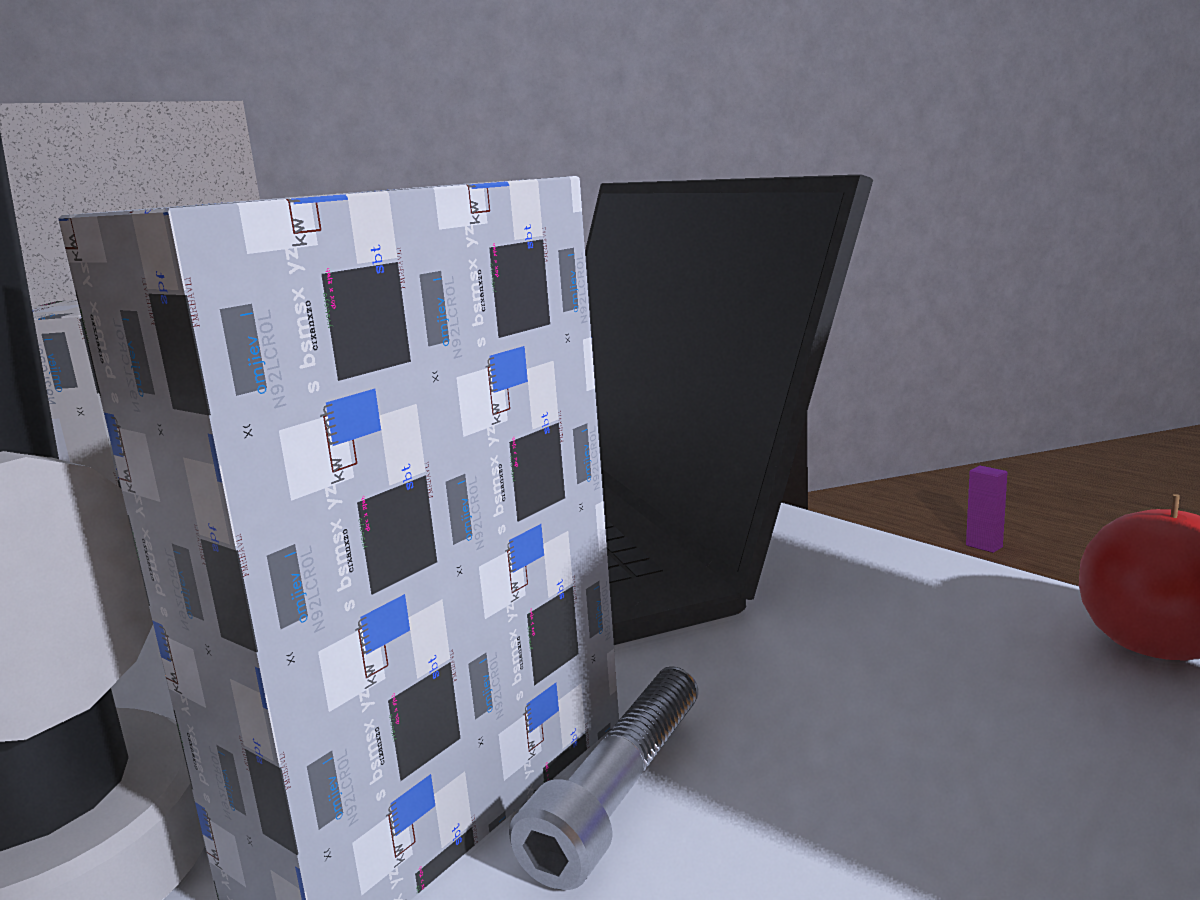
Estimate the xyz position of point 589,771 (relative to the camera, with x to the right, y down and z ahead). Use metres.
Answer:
(-0.004, 0.114, 0.327)

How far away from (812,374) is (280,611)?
0.975 feet

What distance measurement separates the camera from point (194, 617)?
0.265 metres

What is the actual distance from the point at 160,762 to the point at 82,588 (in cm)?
8.5

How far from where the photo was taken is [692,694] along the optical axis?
0.383 meters

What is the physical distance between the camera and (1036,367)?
128.28 inches

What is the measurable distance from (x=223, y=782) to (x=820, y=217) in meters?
0.366

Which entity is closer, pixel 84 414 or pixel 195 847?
pixel 195 847

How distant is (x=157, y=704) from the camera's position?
0.439 m

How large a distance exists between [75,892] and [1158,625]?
418mm

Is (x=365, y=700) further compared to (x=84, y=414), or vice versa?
(x=84, y=414)

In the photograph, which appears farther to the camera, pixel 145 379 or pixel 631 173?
pixel 631 173

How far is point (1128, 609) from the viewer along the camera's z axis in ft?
1.304

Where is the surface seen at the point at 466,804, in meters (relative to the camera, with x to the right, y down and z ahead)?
(-0.047, 0.125, 0.324)

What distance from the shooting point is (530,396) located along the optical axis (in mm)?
324

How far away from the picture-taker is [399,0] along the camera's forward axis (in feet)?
7.863

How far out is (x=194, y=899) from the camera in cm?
31.5
